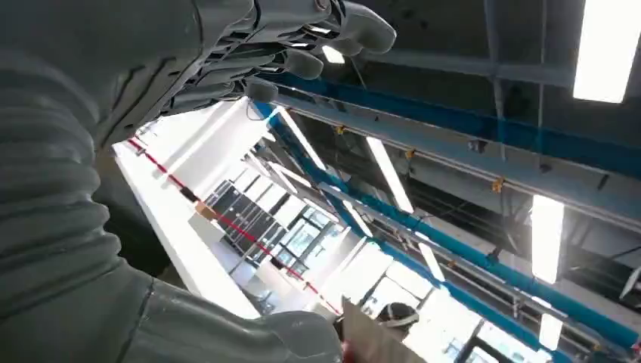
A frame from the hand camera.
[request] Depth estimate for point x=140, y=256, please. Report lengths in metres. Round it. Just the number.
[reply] 0.77
